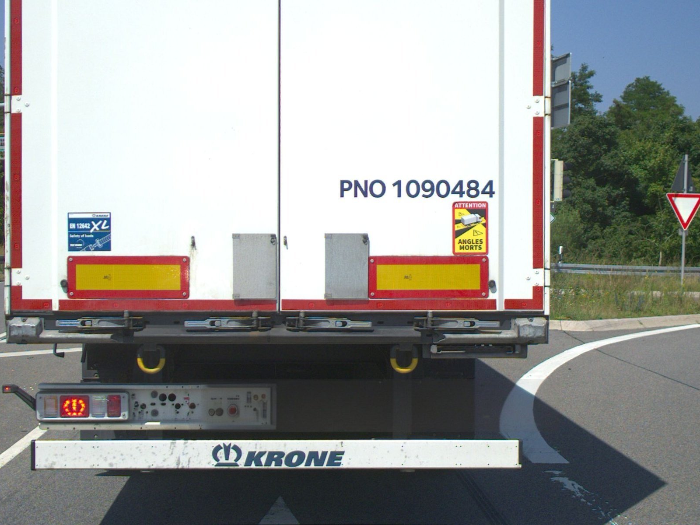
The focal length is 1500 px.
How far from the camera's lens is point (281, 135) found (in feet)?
24.2

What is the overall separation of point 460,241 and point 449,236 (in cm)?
6

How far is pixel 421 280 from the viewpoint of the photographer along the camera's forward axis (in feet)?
22.9

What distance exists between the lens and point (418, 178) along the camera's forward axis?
7.43 metres

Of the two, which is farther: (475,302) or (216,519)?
(216,519)

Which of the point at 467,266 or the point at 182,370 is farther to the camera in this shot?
the point at 182,370

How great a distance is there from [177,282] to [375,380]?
2.89 m

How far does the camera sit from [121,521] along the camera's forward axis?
7565 millimetres

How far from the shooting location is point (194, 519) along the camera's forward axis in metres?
7.87

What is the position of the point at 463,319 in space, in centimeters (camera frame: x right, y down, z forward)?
(53, 26, 699)

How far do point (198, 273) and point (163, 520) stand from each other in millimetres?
1549

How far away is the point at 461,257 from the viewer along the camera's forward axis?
7293 mm

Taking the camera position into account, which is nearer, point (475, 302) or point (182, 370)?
point (475, 302)

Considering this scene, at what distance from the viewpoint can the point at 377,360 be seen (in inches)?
354

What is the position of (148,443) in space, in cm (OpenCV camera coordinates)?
(-118, 105, 878)

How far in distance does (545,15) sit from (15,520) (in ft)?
12.2

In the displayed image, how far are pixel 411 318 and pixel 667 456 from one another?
4.36 metres

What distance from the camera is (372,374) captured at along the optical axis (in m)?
9.51

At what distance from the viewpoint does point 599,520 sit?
8.29 meters

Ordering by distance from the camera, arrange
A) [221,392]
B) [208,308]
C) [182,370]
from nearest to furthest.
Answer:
[208,308] < [182,370] < [221,392]

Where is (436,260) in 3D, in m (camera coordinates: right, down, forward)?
(0.42, -0.01, 7.32)

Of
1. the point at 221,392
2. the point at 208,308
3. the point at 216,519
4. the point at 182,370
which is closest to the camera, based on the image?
the point at 208,308

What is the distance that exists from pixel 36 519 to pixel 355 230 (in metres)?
2.27
